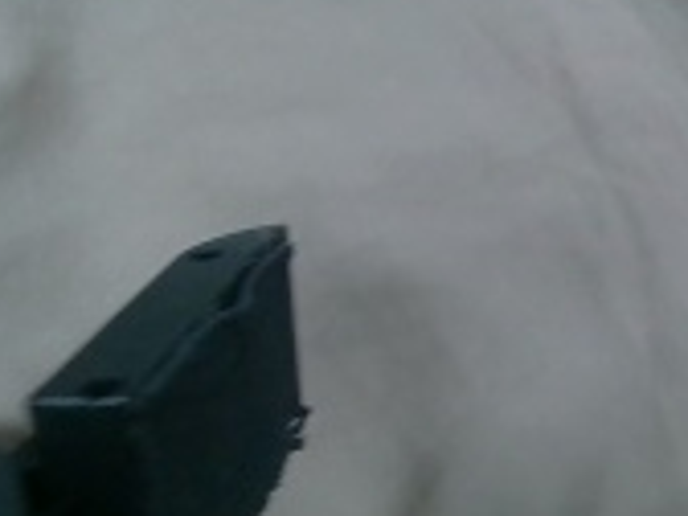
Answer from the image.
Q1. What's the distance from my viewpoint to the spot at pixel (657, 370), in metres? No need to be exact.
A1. 0.14 meters

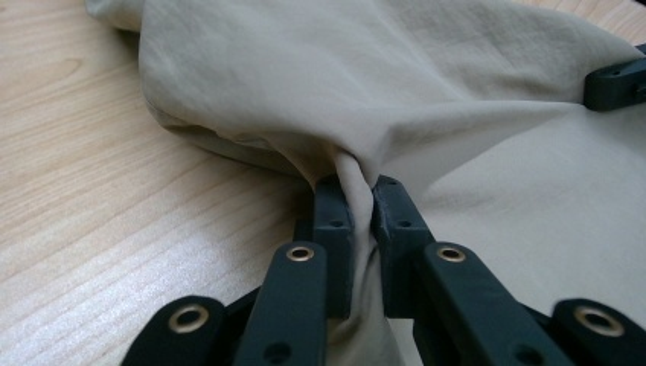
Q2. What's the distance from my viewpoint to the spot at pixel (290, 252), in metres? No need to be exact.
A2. 0.07 meters

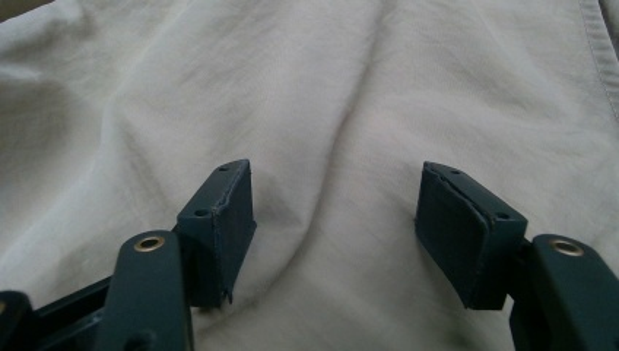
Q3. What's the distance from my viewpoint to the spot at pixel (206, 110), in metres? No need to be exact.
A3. 0.16 meters

